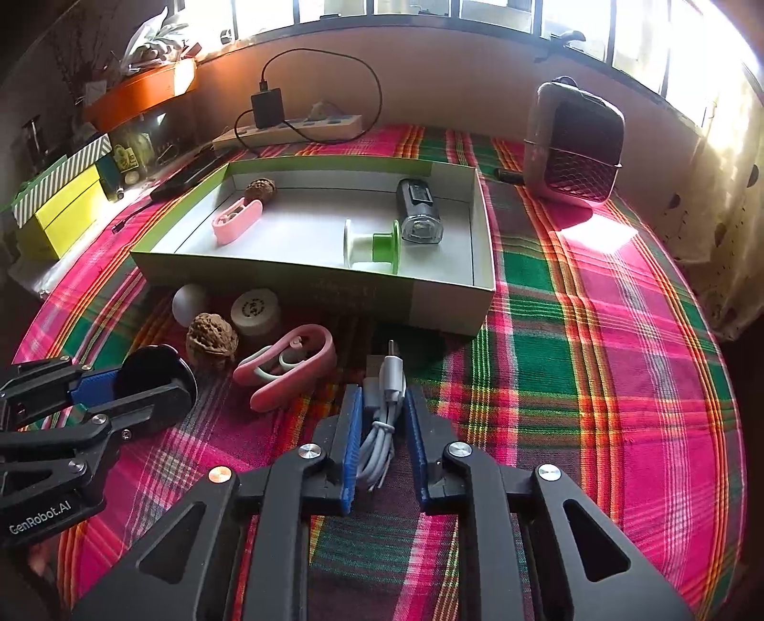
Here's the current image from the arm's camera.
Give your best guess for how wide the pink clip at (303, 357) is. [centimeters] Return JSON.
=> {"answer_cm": 2.5}
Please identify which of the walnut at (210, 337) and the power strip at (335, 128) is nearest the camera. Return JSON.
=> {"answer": "walnut"}
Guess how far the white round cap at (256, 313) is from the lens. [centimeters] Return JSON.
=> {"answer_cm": 13.7}
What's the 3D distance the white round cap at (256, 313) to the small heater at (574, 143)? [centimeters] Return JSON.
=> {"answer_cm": 30.4}
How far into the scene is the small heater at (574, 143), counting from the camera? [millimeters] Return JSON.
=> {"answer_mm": 197}
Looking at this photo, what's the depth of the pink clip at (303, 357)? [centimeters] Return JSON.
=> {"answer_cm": 12.9}
